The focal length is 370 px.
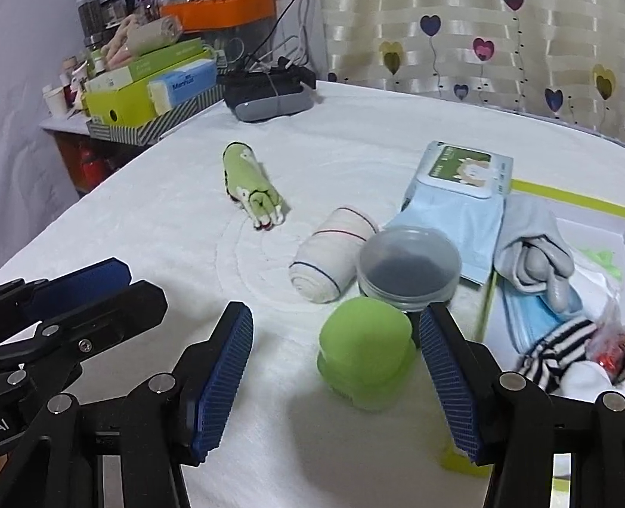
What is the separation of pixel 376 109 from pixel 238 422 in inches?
19.83

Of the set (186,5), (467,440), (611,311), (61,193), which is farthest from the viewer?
(61,193)

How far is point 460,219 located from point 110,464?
0.314 m

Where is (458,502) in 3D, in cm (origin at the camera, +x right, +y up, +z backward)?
(8.1, -14.7, -16.6)

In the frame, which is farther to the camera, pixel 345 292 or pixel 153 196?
pixel 153 196

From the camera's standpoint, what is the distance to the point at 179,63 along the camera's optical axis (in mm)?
657

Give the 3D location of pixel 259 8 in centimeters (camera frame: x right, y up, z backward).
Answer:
(-14.3, 60.3, -76.0)

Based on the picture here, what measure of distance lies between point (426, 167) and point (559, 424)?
26.3 cm

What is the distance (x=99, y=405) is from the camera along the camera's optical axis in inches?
2.91

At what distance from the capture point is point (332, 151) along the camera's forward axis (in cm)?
46.7

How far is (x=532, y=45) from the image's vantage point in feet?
1.792

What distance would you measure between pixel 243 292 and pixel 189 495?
0.173m

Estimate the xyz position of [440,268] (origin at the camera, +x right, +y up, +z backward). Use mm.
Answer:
(82, -11, -226)

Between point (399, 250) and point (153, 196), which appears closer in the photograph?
point (399, 250)

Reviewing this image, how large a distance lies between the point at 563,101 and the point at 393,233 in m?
0.613

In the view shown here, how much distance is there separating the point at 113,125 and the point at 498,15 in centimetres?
81.8

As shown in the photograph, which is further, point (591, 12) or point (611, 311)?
point (591, 12)

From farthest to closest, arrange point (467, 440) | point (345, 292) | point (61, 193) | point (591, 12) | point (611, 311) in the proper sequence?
1. point (61, 193)
2. point (591, 12)
3. point (345, 292)
4. point (611, 311)
5. point (467, 440)

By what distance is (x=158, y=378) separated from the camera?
82 millimetres

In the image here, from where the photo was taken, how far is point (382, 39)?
66.6 centimetres

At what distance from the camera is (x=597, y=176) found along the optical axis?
0.370m

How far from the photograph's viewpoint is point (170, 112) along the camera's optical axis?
0.610 m

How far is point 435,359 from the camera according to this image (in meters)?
0.103
